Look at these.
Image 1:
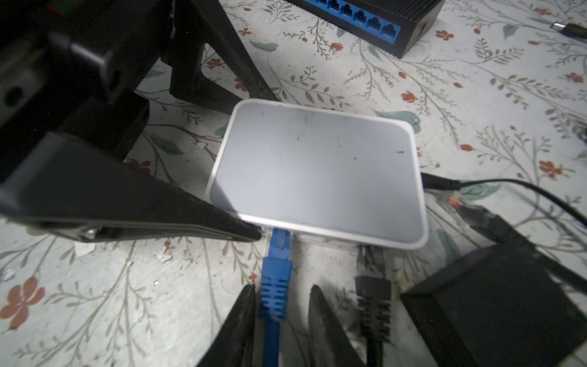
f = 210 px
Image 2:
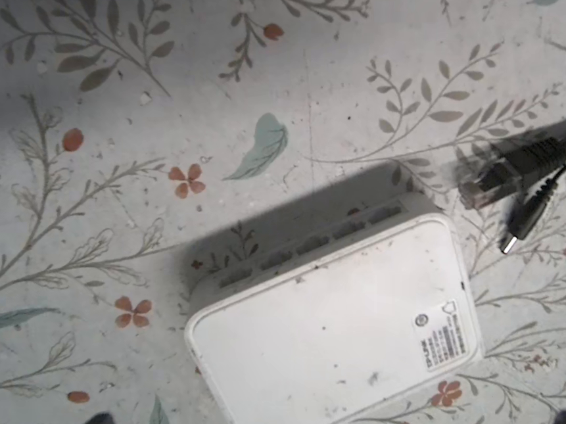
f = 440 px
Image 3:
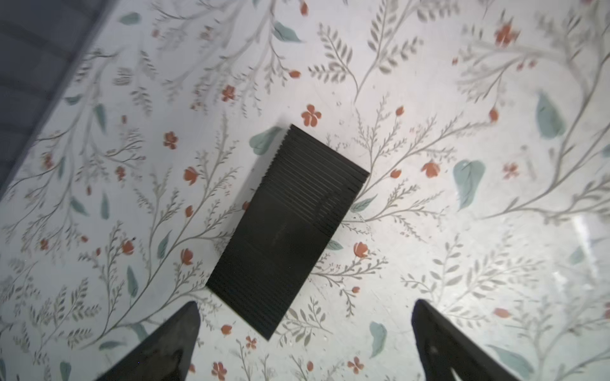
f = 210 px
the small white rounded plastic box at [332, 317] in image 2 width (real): 7.2 centimetres
